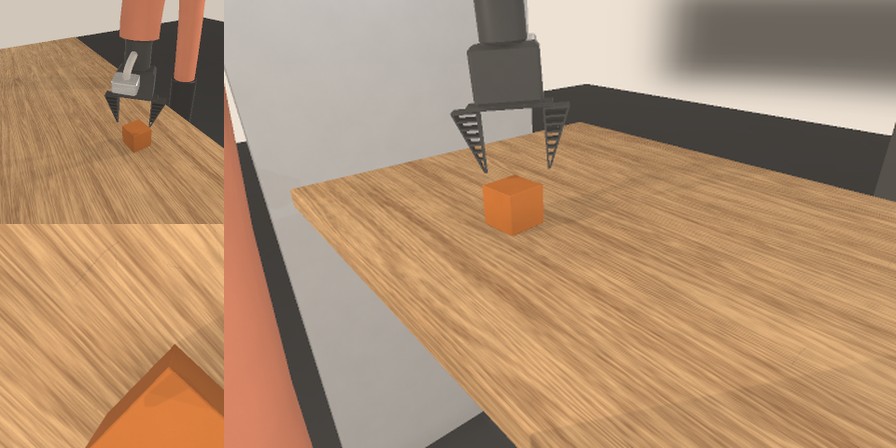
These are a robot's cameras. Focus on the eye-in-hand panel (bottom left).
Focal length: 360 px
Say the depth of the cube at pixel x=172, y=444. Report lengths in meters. 0.140 meters.
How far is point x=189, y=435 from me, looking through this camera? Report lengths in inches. 5.5 inches.
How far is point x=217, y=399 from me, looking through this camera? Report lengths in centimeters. 15.3 centimeters.
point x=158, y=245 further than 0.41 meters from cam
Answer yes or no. No.
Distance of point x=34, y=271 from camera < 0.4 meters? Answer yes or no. Yes.
